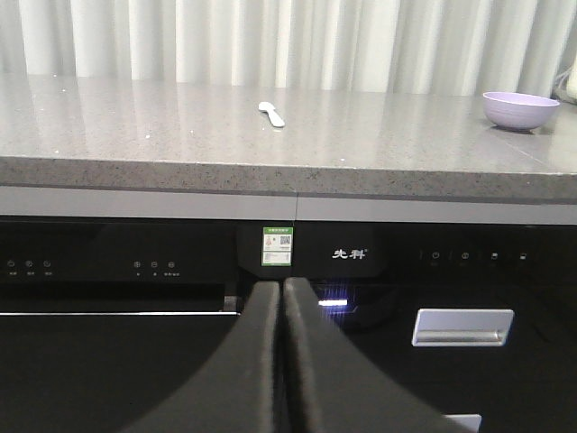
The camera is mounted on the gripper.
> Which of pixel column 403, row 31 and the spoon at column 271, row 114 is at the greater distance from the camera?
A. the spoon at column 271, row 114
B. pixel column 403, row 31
B. pixel column 403, row 31
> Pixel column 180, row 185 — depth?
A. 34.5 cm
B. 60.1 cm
B. 60.1 cm
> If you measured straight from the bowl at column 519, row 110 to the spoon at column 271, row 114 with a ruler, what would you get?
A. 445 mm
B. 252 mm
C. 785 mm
A. 445 mm
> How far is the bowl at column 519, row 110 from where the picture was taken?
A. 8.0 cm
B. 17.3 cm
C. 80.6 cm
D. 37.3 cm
C. 80.6 cm
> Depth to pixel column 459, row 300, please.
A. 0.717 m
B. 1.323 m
A. 0.717 m
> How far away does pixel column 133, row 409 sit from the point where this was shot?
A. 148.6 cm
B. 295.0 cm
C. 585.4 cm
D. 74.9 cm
D. 74.9 cm
